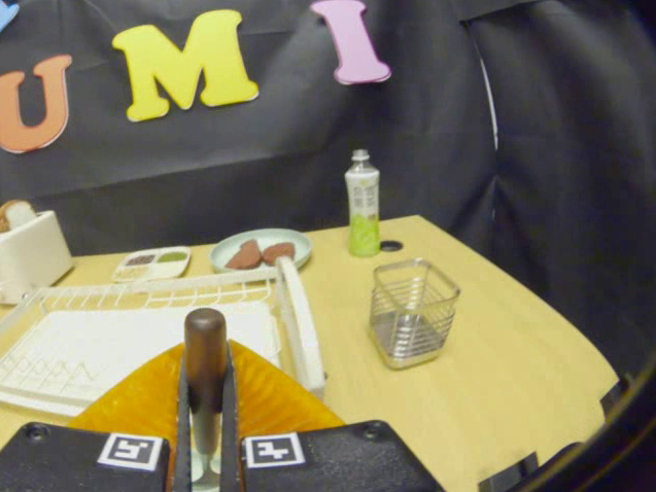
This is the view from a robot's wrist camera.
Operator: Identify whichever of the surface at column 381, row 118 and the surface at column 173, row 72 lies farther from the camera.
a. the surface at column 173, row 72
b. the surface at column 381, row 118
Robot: b.
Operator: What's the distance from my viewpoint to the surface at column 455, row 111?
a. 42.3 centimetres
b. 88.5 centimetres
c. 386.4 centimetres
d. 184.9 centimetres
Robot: b.
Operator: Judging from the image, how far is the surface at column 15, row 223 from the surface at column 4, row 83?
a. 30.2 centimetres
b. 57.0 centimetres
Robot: b.
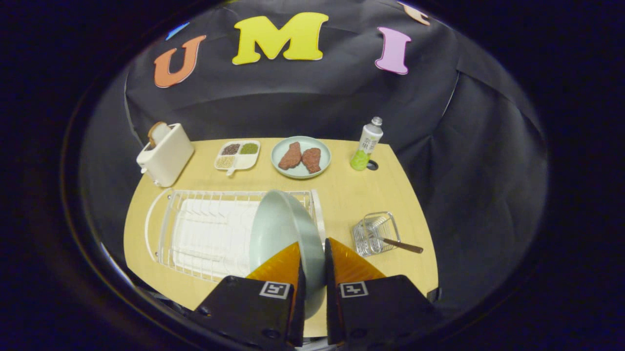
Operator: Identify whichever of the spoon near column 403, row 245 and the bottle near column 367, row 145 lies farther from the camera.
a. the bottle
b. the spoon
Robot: a.
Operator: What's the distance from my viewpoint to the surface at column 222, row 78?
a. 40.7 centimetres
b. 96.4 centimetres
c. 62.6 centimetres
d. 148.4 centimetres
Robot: a.
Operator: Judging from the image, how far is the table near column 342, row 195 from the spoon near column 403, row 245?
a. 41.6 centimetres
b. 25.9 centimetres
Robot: b.
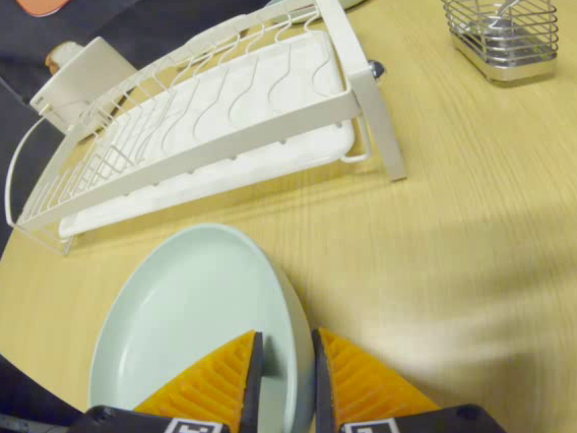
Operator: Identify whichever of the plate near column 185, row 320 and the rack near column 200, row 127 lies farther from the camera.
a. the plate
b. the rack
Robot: b.
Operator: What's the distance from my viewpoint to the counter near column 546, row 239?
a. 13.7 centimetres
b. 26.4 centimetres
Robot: a.
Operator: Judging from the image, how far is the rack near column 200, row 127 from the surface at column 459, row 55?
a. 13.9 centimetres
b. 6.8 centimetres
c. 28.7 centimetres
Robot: c.
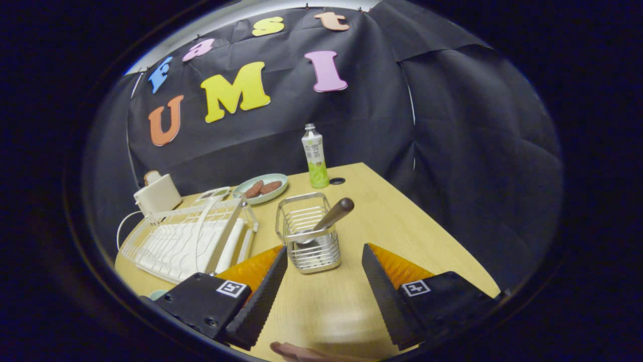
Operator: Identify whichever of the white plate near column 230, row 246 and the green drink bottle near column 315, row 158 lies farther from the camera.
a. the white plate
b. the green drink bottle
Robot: b.
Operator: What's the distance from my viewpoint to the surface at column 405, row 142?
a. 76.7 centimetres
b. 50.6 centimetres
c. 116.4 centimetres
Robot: a.
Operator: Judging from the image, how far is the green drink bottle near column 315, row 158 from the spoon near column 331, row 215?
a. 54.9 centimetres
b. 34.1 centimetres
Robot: b.
